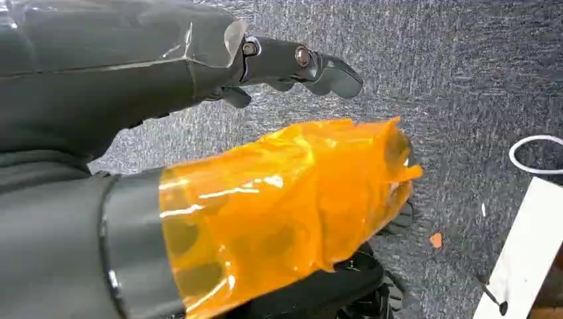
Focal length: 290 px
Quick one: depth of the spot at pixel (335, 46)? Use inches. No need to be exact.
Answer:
26 inches
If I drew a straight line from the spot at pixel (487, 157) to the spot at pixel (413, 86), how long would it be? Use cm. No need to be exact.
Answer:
20 centimetres
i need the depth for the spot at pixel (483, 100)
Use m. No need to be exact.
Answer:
0.53 metres
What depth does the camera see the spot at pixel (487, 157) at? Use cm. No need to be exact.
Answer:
53 centimetres
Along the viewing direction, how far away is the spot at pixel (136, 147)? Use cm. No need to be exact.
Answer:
104 centimetres
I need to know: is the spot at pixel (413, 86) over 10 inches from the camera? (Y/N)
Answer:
Y
